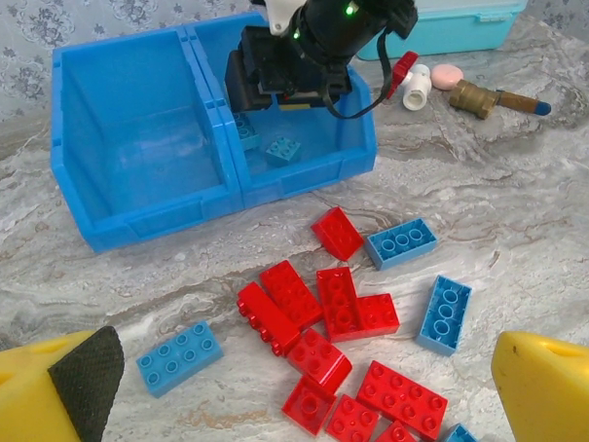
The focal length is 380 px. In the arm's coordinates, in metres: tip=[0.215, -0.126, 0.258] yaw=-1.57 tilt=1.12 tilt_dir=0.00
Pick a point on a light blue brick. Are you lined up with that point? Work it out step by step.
Light blue brick: at (393, 246)
Going straight down, the gripper lands: below the picture
Error right in the picture: about 0.088 m
Error up in the picture: about 0.176 m
Picture right, in the arm's axes = (cos(yaw), sin(yaw)) = (cos(-1.57), sin(-1.57)) = (0.001, -1.000)
Picture up, in the arm's axes = (-sin(yaw), cos(yaw)) = (1.000, 0.001)
Move = error right * picture right + error up * picture up = 0.088 * (0.001, -1.000) + 0.176 * (1.000, 0.001) = (0.176, -0.088) m
New position = tip + move = (0.215, -0.126) + (0.176, -0.088) = (0.391, -0.214) m
Distance to move = sqrt(0.176^2 + (-0.088)^2) = 0.197 m
Lined up (within 0.02 m)? 0.197 >= 0.02, so no
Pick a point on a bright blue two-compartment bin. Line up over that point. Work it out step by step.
Bright blue two-compartment bin: at (151, 164)
Going straight down, the gripper lands: below the picture
Error right in the picture: about -0.189 m
Error up in the picture: about 0.309 m
Picture right, in the arm's axes = (cos(yaw), sin(yaw)) = (cos(-1.57), sin(-1.57)) = (0.001, -1.000)
Picture up, in the arm's axes = (-sin(yaw), cos(yaw)) = (1.000, 0.001)
Move = error right * picture right + error up * picture up = -0.189 * (0.001, -1.000) + 0.309 * (1.000, 0.001) = (0.309, 0.189) m
New position = tip + move = (0.215, -0.126) + (0.309, 0.189) = (0.524, 0.063) m
Distance to move = sqrt(0.309^2 + 0.189^2) = 0.362 m
Lined up before the move (within 0.02 m)? 0.362 >= 0.02, so no
